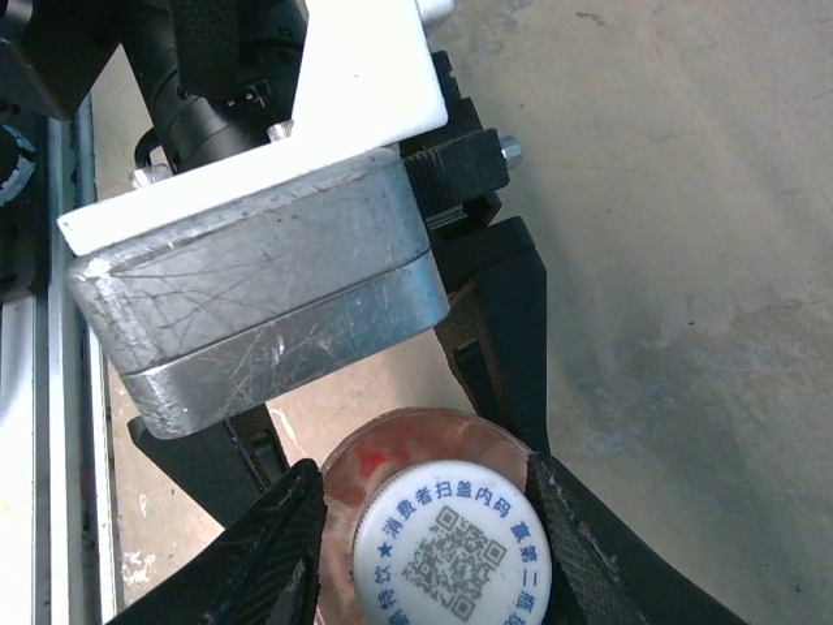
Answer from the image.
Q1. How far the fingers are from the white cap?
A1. Approx. 0.8 inches.

